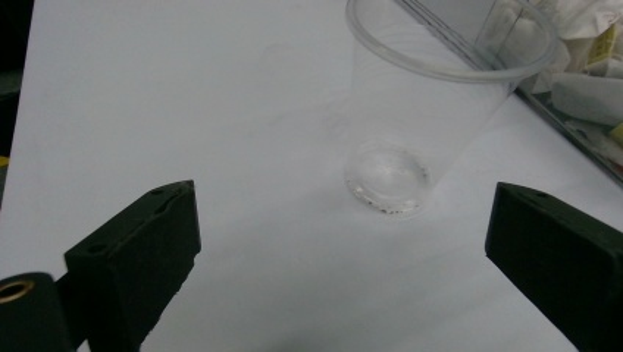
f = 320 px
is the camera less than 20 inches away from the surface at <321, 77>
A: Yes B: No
A
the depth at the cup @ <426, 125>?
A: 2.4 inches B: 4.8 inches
B
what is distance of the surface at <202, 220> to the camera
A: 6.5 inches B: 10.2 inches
A
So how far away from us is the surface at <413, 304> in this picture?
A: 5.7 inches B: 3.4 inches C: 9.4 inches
A
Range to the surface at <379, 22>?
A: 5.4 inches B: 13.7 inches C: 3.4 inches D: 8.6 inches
A
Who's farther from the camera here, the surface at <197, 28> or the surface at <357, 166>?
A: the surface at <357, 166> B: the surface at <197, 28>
B
